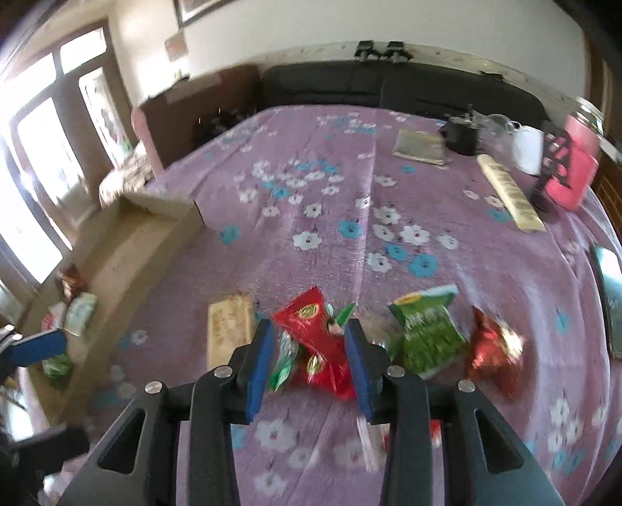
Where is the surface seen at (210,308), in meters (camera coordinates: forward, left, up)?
(0.177, 0.079, -0.036)

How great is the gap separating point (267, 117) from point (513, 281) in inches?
23.03

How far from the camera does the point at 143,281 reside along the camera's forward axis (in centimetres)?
18.6

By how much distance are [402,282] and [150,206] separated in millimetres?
325

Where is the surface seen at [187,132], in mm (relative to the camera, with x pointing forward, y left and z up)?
(1081, 700, 743)

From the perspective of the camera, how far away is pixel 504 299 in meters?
0.150

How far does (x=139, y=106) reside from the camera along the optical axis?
0.787 m

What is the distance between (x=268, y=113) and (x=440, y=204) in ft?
1.644

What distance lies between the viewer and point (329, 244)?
21.3 cm

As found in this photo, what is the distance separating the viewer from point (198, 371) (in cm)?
15.2

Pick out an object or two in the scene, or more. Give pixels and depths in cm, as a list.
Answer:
- tray (128,249): 24.7 cm
- green packet (428,331): 12.6 cm
- red foil packet (493,346): 11.0 cm

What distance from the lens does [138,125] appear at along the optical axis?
34.45 inches

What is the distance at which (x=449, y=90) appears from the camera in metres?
0.828

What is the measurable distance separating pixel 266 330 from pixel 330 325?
4.5 centimetres

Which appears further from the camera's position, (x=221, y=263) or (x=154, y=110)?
(x=154, y=110)

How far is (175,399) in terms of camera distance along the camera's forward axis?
0.063 meters

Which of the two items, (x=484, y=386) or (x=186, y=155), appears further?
(x=186, y=155)

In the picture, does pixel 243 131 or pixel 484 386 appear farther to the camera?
pixel 243 131
